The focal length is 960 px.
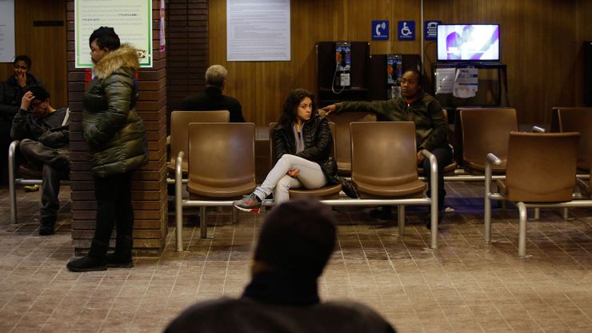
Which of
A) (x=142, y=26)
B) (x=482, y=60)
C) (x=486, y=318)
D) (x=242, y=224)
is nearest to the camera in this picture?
(x=486, y=318)

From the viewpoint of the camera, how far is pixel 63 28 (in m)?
11.7

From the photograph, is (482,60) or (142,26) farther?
(482,60)

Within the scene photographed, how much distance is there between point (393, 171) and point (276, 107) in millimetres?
4963

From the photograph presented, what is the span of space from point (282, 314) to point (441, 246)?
204 inches

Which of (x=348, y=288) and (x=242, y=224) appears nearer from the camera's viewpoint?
(x=348, y=288)

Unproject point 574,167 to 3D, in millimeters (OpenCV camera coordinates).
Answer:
(1928, 8, 6656)

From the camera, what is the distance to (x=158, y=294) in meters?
5.69

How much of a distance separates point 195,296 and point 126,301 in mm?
405

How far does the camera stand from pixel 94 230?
659 centimetres

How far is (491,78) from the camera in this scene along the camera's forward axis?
11766 mm

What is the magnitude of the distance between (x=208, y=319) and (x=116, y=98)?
13.8 ft

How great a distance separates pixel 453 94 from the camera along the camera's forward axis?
1131cm

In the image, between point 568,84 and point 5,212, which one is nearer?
point 5,212

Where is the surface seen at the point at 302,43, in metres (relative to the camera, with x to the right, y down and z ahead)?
(0.07, -1.51, 11.84)

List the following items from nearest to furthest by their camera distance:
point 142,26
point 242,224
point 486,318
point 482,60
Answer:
point 486,318 < point 142,26 < point 242,224 < point 482,60

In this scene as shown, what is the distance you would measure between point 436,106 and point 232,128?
68.5 inches

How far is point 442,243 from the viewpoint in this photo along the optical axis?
7.02m

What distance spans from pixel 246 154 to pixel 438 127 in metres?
1.63

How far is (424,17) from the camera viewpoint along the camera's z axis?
38.9ft

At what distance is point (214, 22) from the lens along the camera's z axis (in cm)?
1179

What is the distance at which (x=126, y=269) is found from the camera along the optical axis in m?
6.29

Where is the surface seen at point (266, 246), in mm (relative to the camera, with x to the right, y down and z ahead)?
(-61, 161, 1946)
